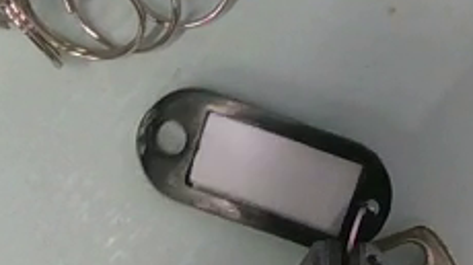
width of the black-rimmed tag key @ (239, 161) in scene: 0.021 m
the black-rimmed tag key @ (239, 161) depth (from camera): 0.149 m
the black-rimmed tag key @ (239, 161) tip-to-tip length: 0.048 m
